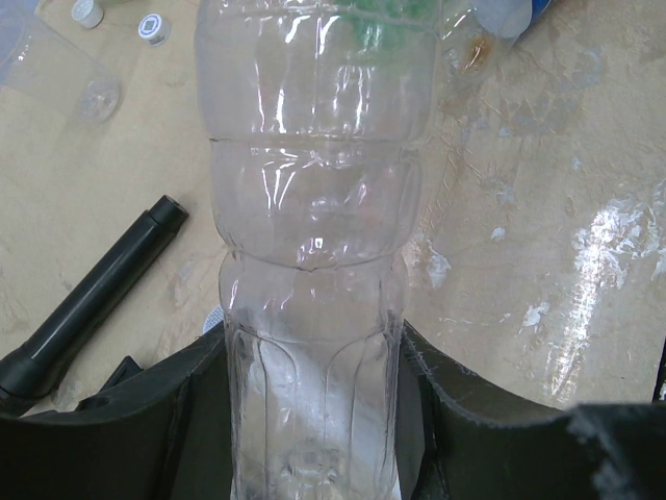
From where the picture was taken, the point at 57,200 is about 0.413m away.
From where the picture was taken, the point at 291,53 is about 0.078m away.
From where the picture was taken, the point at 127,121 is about 0.409m away.
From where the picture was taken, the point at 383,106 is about 0.084m away.
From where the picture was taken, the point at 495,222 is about 0.282m away.
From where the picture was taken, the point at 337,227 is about 0.087m away.
